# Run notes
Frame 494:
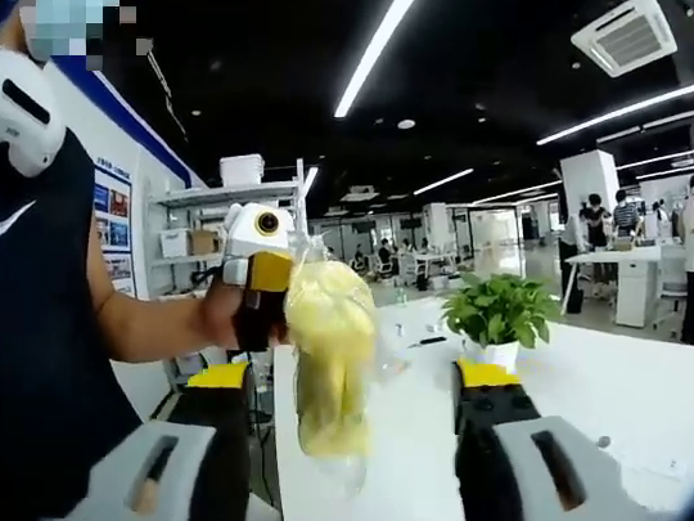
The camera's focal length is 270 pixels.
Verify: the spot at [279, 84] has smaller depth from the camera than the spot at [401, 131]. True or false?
True.
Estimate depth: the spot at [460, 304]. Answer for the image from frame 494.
Approximately 0.7 meters.
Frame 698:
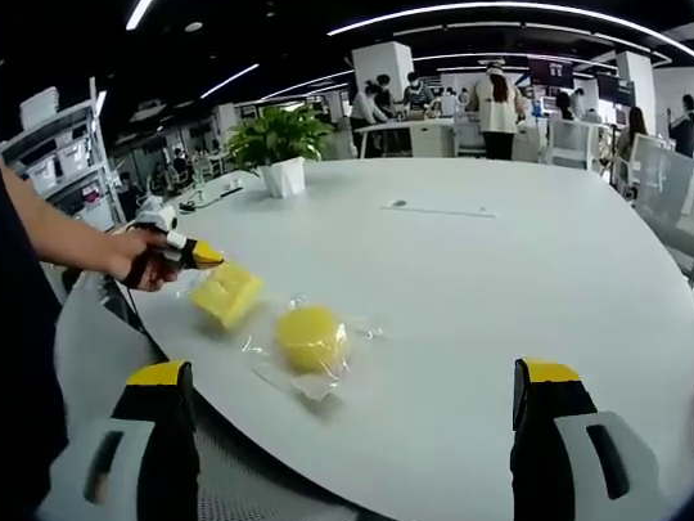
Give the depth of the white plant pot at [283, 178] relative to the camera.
Approximately 0.9 meters.
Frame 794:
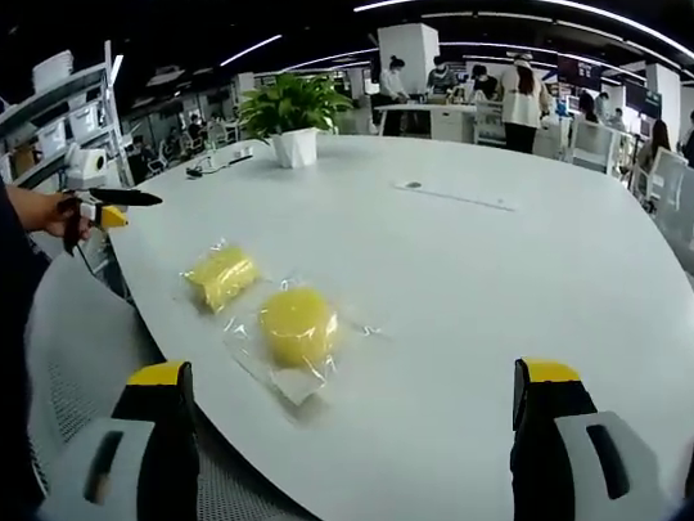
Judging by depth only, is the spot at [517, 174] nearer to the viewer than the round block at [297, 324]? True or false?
False.
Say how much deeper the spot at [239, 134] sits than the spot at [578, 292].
Approximately 5.0 meters.
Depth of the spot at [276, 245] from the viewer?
Approximately 0.5 meters.
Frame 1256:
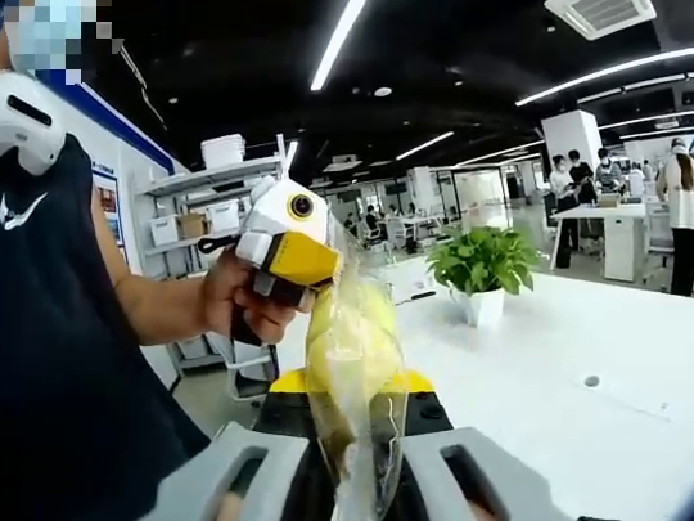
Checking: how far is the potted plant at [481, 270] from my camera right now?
Approximately 0.7 meters.
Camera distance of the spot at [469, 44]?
Approximately 1.9 meters.
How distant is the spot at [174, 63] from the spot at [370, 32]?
Approximately 1.8 meters.
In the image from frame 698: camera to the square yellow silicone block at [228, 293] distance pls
Approximately 0.4 meters.
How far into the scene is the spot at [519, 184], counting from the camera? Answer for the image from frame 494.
Approximately 4.9 meters.
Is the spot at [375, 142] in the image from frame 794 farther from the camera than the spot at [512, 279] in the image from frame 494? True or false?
True.
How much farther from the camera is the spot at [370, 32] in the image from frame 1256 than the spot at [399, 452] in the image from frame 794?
1.7 meters.
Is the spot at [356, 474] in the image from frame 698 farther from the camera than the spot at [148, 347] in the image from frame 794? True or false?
False.
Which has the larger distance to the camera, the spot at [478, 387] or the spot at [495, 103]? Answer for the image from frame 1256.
The spot at [495, 103].
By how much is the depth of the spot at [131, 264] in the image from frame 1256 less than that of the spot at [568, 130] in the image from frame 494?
0.8 meters.
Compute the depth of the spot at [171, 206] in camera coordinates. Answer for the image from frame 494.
Approximately 2.4 meters.
